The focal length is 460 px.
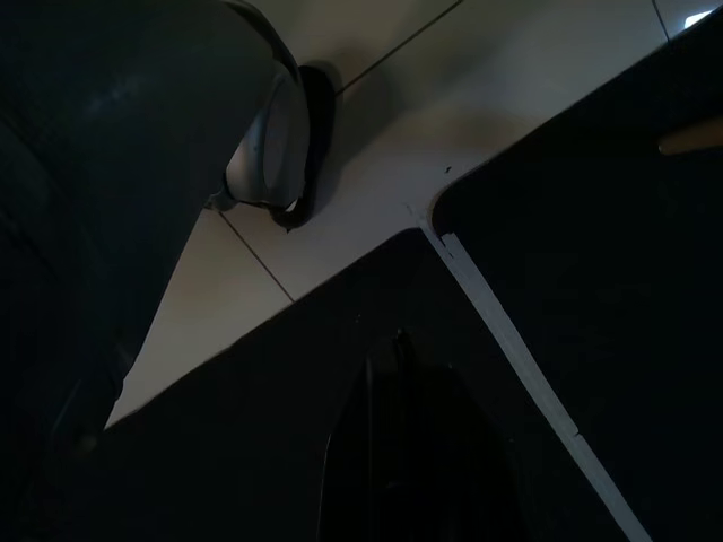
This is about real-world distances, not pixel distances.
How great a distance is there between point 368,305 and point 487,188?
9.31 inches

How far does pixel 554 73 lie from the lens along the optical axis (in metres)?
0.584

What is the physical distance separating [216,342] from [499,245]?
1.469 ft

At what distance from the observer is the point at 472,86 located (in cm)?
58.6

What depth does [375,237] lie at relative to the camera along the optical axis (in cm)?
65.0

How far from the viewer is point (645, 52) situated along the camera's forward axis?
577 mm

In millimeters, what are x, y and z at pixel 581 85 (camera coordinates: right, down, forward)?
(283, -230, 588)

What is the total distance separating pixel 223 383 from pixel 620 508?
0.740 m

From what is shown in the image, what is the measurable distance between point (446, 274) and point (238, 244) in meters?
0.304

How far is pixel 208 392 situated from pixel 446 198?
473mm

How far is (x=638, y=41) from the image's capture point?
57.2cm

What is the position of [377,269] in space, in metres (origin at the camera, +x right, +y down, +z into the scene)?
(0.023, 0.009, 0.663)

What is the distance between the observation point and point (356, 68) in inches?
22.73

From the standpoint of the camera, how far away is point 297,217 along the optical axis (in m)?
0.646

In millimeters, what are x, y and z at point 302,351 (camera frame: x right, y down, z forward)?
(-91, 135, 698)

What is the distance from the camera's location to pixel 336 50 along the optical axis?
22.33 inches

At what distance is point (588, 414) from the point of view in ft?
2.343

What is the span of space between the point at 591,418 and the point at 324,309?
45.3 centimetres
